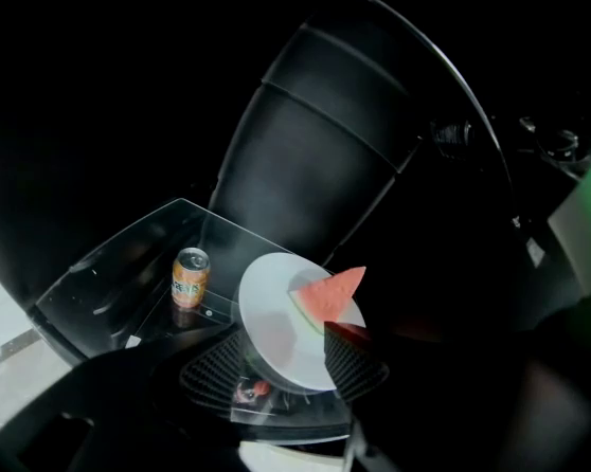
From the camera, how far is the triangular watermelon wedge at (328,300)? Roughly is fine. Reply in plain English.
The triangular watermelon wedge at (328,300) appears at a camera distance of 124 millimetres.
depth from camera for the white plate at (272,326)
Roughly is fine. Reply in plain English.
The z-distance from the camera to the white plate at (272,326) is 105 millimetres.
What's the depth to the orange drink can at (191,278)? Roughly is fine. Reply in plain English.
Seen from the camera, the orange drink can at (191,278) lies at a depth of 226 millimetres.
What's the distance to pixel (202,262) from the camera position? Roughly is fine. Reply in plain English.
The depth at pixel (202,262) is 244 millimetres.
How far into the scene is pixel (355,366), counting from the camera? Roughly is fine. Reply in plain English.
The camera is separated from pixel (355,366) by 59 millimetres.
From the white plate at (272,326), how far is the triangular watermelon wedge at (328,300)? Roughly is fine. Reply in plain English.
Taking depth into account, the white plate at (272,326) and the triangular watermelon wedge at (328,300) are 50 millimetres apart.
